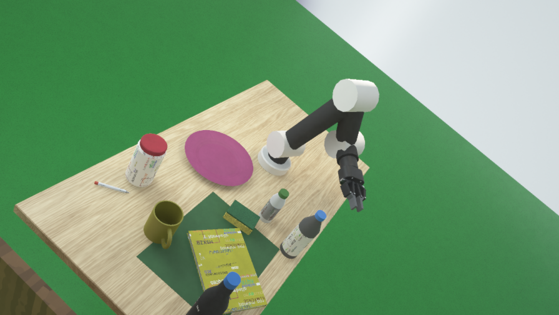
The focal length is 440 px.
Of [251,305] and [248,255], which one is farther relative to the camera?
[248,255]

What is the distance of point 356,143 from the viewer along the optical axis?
1400mm

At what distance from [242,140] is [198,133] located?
17.6 cm

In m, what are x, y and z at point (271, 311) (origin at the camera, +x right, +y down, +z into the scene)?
(-0.044, 0.800, 2.272)

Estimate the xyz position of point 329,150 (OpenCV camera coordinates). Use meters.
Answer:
(0.163, -0.021, 1.415)

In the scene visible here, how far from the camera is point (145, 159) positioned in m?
1.11

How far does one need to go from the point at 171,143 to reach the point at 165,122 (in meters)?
1.55

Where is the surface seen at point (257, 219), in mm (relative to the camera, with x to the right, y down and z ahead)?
(-65, 180, 1279)

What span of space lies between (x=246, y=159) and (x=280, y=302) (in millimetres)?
1168

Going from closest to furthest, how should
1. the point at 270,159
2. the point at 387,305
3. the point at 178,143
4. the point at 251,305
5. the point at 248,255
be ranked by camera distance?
the point at 251,305, the point at 248,255, the point at 178,143, the point at 270,159, the point at 387,305

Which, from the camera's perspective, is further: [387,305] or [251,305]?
[387,305]

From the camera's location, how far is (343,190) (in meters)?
1.29

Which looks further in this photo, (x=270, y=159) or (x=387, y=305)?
(x=387, y=305)

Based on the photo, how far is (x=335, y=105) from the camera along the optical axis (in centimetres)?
124.6

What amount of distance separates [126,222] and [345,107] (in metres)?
0.66

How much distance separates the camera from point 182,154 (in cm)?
135.2

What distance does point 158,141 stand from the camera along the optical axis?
1.14 meters

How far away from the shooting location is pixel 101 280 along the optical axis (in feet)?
3.17

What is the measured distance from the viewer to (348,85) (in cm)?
120.8

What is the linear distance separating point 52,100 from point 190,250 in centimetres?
182.5

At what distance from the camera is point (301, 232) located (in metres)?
1.22

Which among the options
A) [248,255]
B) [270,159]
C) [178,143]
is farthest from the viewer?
[270,159]

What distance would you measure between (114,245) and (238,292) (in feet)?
1.06
